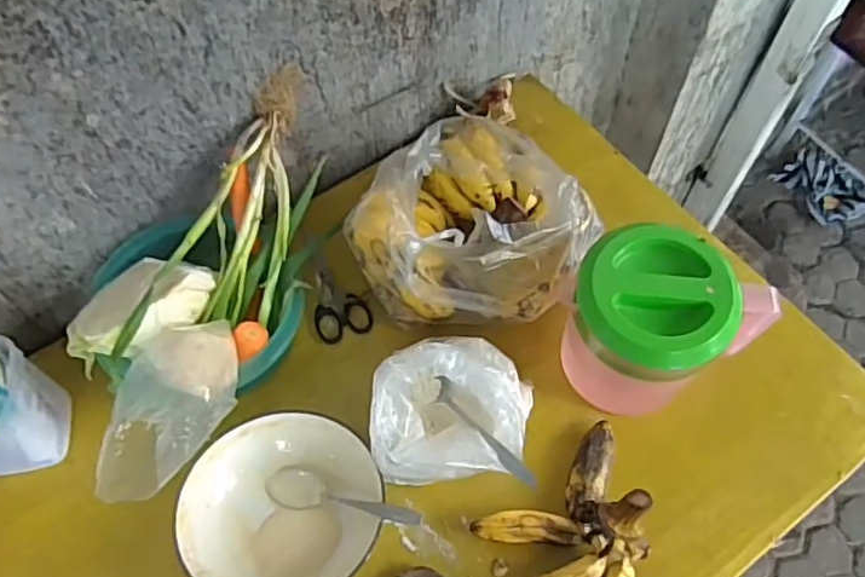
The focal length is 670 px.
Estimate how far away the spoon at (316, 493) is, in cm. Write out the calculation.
Opposite edges: (266, 490), (421, 515)
Real size across the view: about 13.9 cm
Size in the image = sqrt((421 - 266)^2 + (515 - 490)^2) = 157 px
Distance from the camera = focal length * real size / size in the image = 670 * 13.9 / 157 = 59.3 cm
